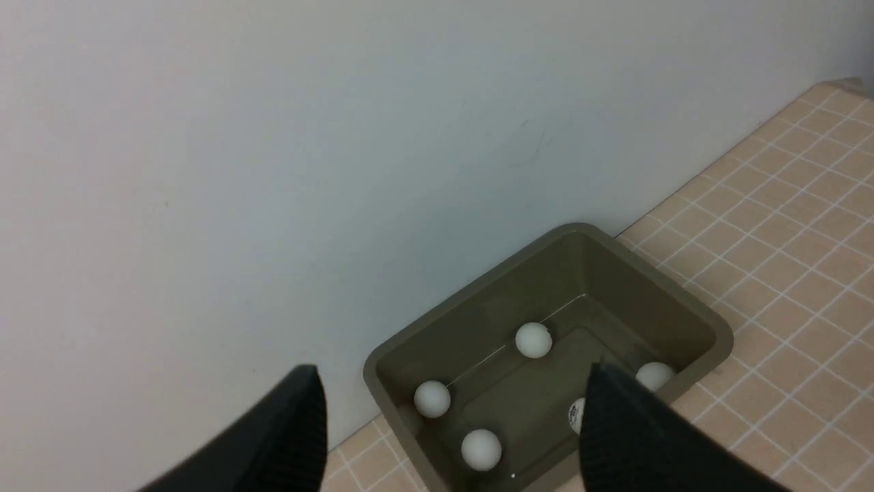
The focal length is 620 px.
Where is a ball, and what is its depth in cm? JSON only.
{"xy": [481, 445], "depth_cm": 59.9}
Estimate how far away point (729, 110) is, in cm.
78.2
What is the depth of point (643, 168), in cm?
74.4
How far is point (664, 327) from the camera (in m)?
0.623
